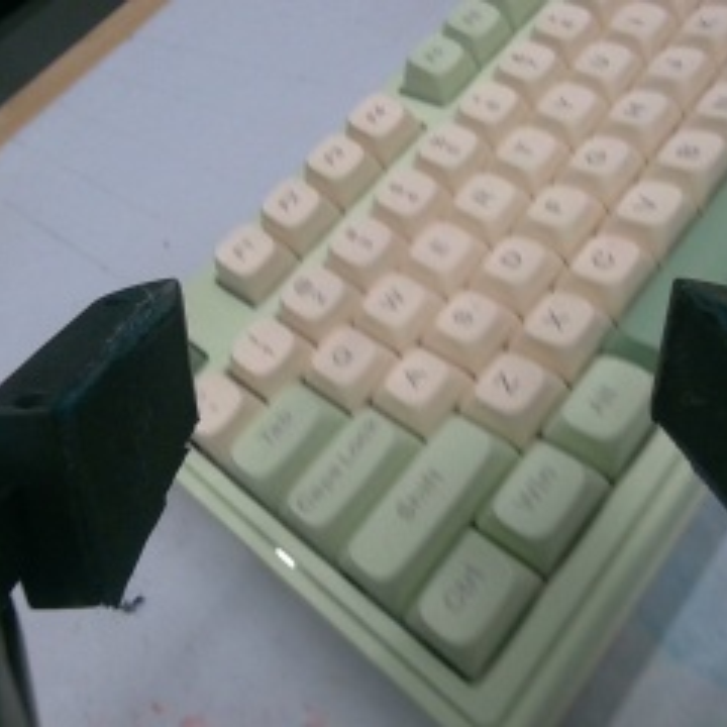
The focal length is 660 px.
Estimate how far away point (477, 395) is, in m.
0.141
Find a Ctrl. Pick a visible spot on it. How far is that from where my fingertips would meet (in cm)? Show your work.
Where the fingertips would meet: pixel (420, 336), depth ≈ 10.8 cm
Ctrl: pixel (483, 586), depth ≈ 12.0 cm
Forward = object depth − fingertip depth = 12.0 − 10.8 = 1.2 cm
Right of the fingertips ≈ 1.2 cm
Down from the fingertips ≈ 4.5 cm
Distance = √(forward² + right² + down²) = √(1.2² + 1.2² + 4.5²) = 4.8 cm
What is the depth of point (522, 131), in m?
0.179
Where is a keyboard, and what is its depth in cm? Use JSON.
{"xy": [607, 146], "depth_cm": 16.8}
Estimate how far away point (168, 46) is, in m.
0.352
